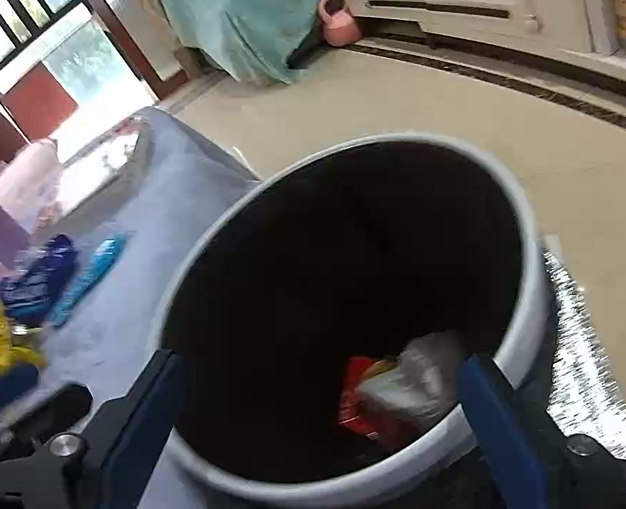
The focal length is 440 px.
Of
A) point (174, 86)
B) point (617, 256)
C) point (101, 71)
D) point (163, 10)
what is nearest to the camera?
point (617, 256)

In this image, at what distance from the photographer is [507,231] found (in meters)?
0.178

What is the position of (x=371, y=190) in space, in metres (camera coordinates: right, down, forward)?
(0.035, -0.039, 0.261)

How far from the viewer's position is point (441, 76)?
1227mm

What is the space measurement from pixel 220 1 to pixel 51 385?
5.624 feet

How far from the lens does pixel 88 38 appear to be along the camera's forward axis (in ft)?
10.004

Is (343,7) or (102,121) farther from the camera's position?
(102,121)

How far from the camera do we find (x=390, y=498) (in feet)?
0.421

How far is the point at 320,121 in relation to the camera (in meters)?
1.384

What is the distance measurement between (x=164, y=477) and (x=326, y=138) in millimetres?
1207

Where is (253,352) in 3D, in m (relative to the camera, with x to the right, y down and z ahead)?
(-0.037, 0.062, 0.269)

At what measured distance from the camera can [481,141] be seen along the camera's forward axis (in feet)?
3.169

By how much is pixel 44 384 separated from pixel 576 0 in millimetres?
1144

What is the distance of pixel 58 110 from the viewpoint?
3189mm

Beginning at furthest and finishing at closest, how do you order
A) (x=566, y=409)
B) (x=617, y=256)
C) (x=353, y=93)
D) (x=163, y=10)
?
(x=163, y=10) → (x=353, y=93) → (x=617, y=256) → (x=566, y=409)

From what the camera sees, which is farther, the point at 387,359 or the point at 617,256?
the point at 617,256

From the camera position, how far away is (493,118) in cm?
100.1

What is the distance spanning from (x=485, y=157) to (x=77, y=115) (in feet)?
12.945

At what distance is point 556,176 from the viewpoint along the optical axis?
78.6 centimetres

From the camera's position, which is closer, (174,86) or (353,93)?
(353,93)

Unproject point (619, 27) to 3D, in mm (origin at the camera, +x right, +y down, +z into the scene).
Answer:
(709, -521, 727)

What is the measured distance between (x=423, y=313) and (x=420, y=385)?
2.09 inches
